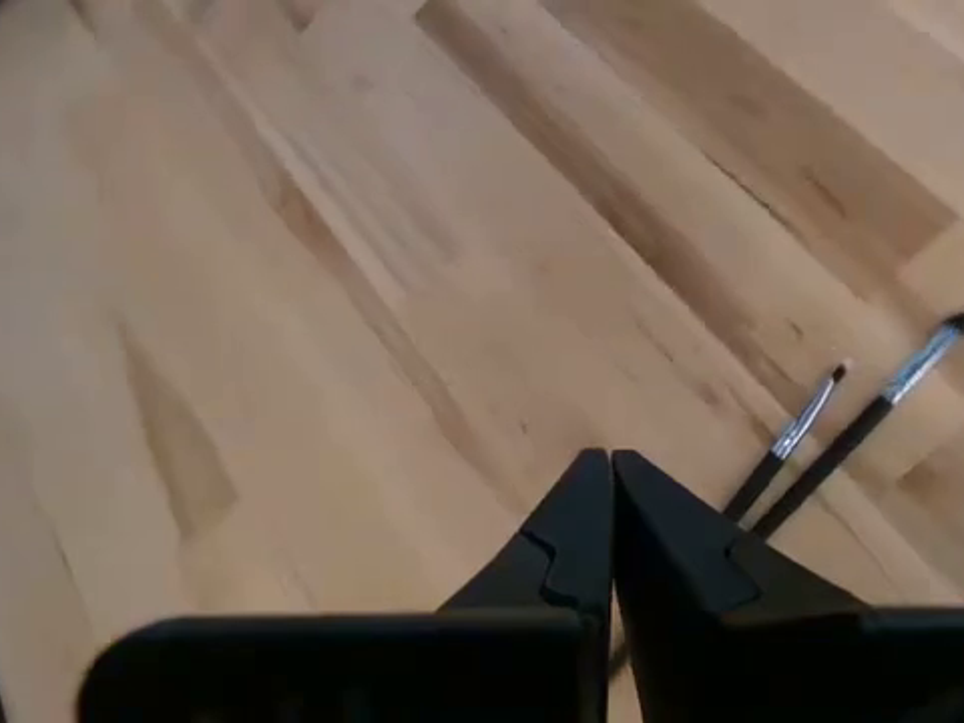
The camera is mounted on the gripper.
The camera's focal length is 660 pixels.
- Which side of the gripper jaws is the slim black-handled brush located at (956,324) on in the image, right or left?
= right
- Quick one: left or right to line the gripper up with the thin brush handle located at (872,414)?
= right
